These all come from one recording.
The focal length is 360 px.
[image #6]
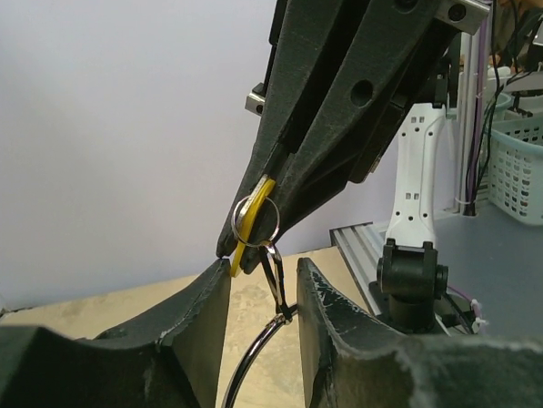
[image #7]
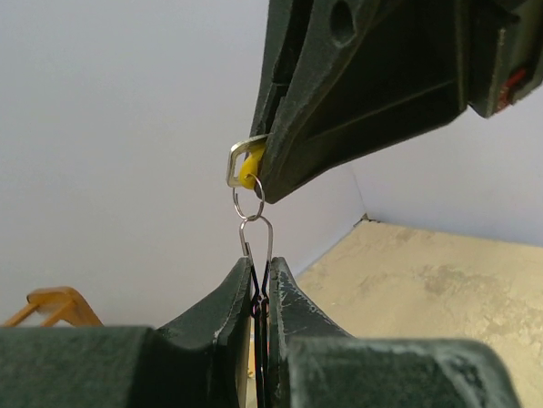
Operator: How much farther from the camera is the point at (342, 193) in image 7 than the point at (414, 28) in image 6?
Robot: 834mm
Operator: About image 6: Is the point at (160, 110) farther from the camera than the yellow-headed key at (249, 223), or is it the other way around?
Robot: The point at (160, 110)
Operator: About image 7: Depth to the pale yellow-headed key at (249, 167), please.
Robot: 132mm
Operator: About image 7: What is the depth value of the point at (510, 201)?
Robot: 659mm
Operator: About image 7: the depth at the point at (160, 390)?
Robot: 36mm
